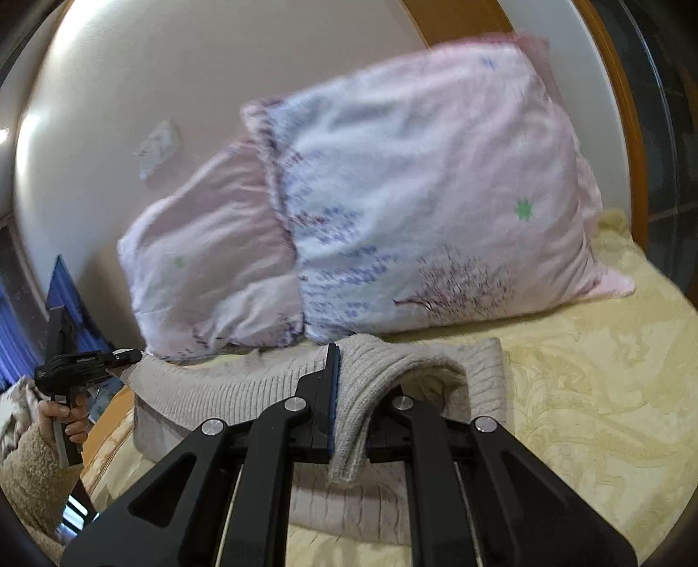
How far back from the lens is the surface at 461,180? In m, please.
0.247 meters
Please estimate how far the surface at 464,204 lies from the surface at 526,358. In m, please.
0.173 meters
From the camera's point of view, is the surface at 464,204 or the surface at 380,455 farther away?
the surface at 464,204
Can you tell how far the surface at 526,358 is from the camera? In m, please.
0.229 meters
How far from the surface at 461,180 is the surface at 380,455? In m, please.
0.261 meters
Is the surface at 361,302 nearer than 0.8 meters to the camera or not? Write 1 for yes and 0 for no.
1
Give the range difference of the surface at 532,223 relative to the surface at 315,450. In m, please.
0.162 meters
